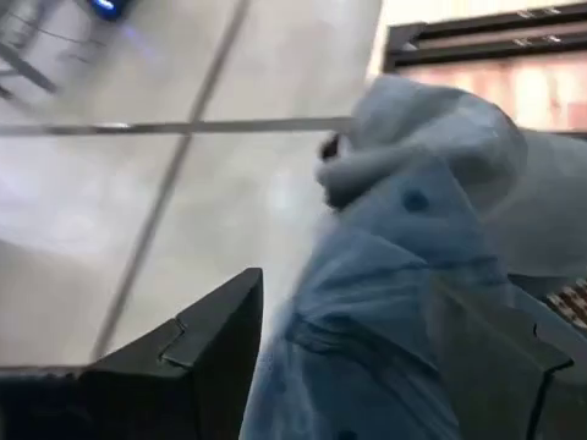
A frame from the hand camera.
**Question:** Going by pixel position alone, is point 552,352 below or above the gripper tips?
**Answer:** below

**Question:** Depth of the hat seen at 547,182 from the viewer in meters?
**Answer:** 0.246

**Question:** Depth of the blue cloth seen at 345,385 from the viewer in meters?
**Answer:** 0.168

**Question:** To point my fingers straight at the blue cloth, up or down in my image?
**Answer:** down

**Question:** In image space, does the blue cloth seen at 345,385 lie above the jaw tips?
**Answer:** no

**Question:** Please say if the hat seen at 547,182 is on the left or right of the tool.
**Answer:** right

